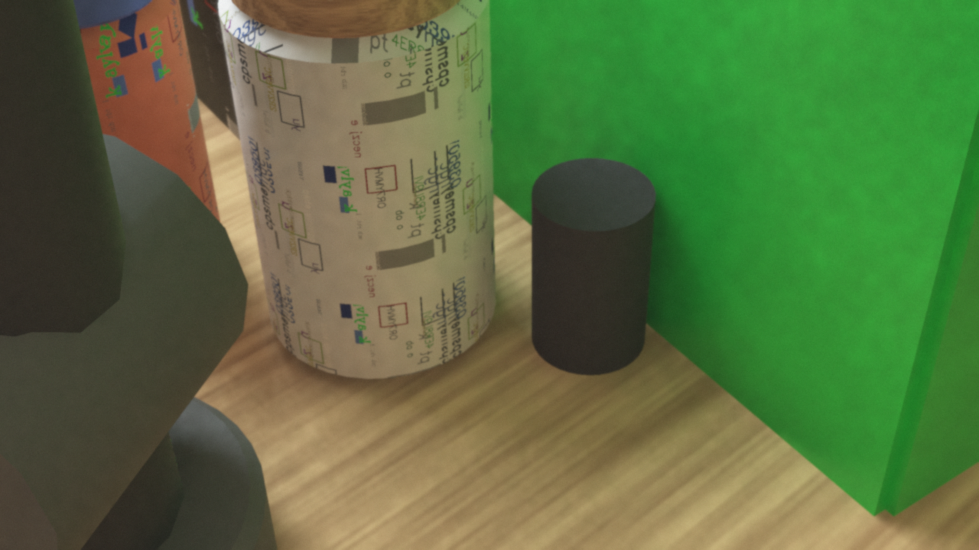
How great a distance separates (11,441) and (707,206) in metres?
0.23

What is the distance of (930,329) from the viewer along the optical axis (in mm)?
360

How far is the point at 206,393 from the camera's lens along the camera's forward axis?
1.489 feet

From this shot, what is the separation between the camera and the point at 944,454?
403mm

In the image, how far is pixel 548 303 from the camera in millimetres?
445

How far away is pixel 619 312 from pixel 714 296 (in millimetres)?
32

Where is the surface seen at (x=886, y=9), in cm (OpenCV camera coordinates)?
(9.8, -6.5, 32.4)

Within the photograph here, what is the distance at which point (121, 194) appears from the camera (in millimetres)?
326

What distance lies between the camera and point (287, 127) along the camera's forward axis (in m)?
0.39

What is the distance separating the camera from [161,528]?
1.171 feet

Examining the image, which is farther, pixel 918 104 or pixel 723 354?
pixel 723 354

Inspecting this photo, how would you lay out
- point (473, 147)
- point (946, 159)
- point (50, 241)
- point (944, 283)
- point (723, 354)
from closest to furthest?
point (50, 241) < point (946, 159) < point (944, 283) < point (473, 147) < point (723, 354)

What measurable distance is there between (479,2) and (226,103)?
8.16 inches

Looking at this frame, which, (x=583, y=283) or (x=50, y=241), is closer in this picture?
(x=50, y=241)

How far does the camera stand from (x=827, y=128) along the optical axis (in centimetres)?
35.8

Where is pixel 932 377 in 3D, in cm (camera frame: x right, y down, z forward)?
(12.4, 2.9, 36.9)

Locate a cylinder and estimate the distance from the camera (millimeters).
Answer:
[590,264], 425 millimeters

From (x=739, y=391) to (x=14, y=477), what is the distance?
24.6 centimetres
